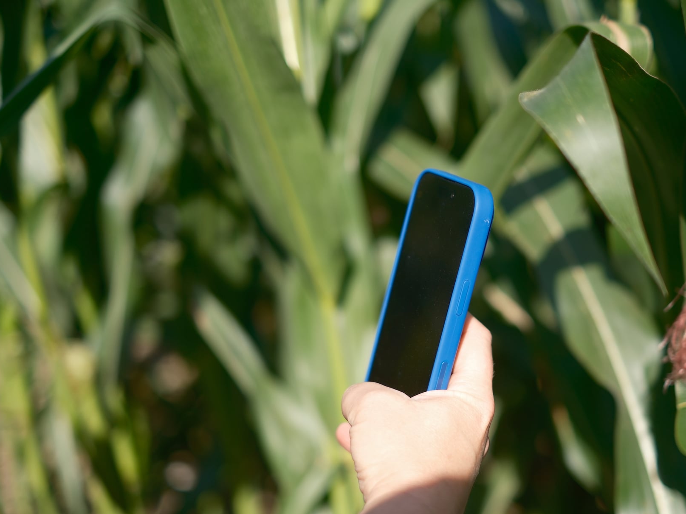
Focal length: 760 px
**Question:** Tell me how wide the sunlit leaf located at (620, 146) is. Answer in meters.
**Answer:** 0.067 metres

